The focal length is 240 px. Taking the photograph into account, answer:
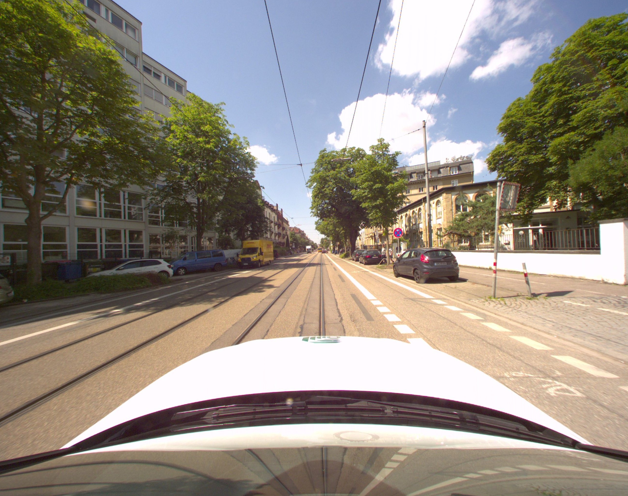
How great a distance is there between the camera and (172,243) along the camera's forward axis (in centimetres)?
2730

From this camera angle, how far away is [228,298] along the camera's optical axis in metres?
7.91

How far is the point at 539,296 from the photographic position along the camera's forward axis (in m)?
6.33

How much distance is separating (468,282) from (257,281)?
31.1 ft

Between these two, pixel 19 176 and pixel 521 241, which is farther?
pixel 521 241

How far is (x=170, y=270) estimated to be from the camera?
14844mm

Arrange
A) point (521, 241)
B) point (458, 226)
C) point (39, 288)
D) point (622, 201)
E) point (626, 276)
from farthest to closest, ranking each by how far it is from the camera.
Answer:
1. point (521, 241)
2. point (458, 226)
3. point (622, 201)
4. point (39, 288)
5. point (626, 276)

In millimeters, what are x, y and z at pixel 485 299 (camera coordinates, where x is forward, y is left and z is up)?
(6359, -4695, -1390)

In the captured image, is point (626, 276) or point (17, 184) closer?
point (626, 276)

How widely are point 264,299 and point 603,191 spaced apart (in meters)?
19.8

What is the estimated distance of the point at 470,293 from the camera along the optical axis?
7.15 metres

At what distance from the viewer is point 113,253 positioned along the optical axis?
18.2 meters

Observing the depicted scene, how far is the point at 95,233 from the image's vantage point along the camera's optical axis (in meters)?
21.2

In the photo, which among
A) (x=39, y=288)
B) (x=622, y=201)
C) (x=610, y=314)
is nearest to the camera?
(x=610, y=314)

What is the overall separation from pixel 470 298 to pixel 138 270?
16.0 m

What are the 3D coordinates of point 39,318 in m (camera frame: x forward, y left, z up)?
(6.47, 7.33, -1.87)

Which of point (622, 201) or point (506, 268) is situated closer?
point (506, 268)

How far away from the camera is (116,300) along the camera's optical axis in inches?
352

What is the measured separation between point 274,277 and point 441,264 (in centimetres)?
845

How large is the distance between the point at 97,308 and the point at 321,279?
8395 millimetres

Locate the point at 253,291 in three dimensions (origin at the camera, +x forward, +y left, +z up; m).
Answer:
(8.99, 2.28, -1.62)

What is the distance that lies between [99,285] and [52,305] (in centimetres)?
255

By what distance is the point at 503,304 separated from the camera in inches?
232
